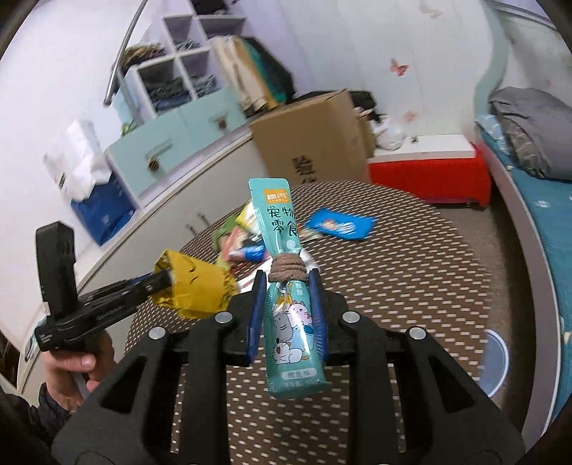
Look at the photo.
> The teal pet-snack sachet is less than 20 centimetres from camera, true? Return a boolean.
True
